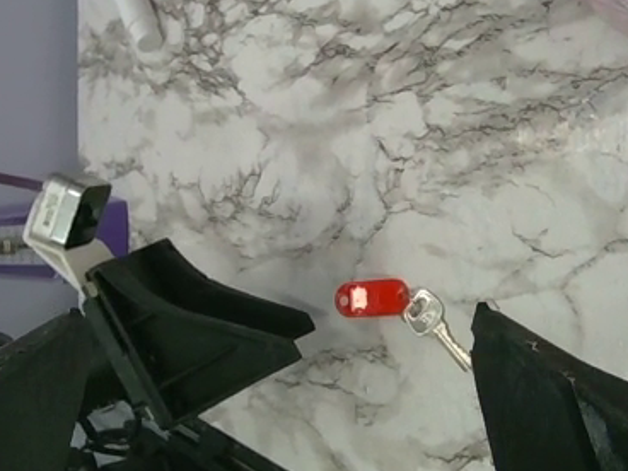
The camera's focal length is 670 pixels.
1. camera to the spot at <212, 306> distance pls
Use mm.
440 millimeters
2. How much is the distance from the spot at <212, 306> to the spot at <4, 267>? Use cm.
33 centimeters
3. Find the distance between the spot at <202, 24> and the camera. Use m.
0.58 meters
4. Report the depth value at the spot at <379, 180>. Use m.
0.42 meters
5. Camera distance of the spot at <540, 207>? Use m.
0.33 meters
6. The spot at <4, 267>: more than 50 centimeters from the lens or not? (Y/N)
Y
